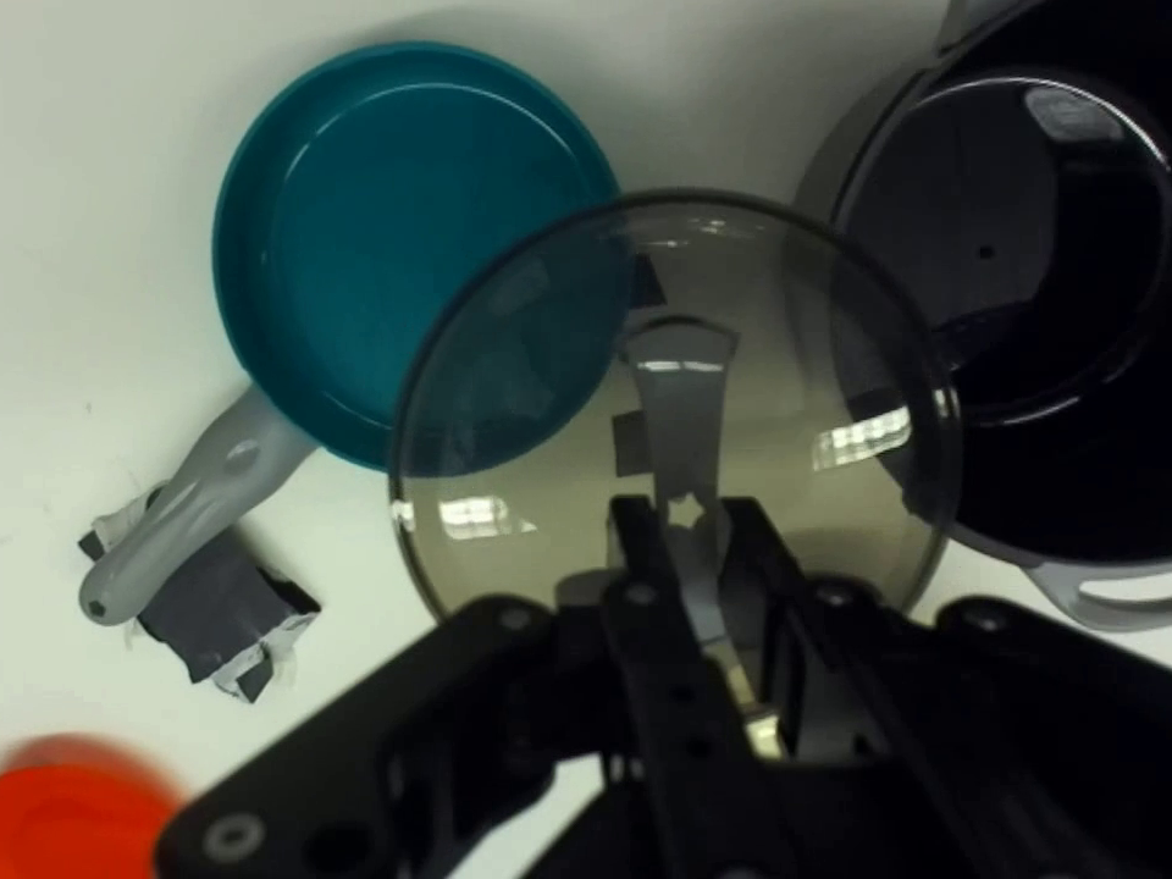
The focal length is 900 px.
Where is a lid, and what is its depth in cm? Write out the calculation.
Pixel: (661, 307)
Opposite edges: (402, 405), (950, 395)
Apparent size = √((950 - 402)² + (405 - 395)²) = 548 px
True size ≈ 10.7 cm
Distance from the camera = focal length · true size / apparent size = 900 · 10.7 / 548 = 17.6 cm
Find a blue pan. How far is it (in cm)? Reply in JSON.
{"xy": [416, 156], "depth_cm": 24.9}
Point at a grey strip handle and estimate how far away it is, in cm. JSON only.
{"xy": [248, 453], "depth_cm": 26.0}
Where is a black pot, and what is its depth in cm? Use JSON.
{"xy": [1056, 178], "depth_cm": 23.1}
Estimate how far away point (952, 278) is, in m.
0.241
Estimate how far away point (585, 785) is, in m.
0.308
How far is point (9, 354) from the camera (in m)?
0.285
